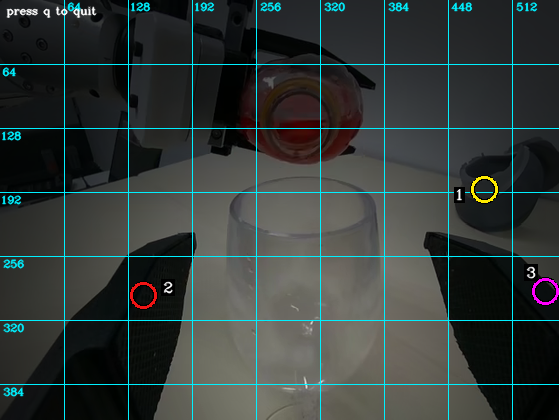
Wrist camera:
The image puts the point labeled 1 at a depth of 41.5 cm.
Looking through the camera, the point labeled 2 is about 6.6 cm away.
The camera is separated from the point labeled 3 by 6.5 cm.
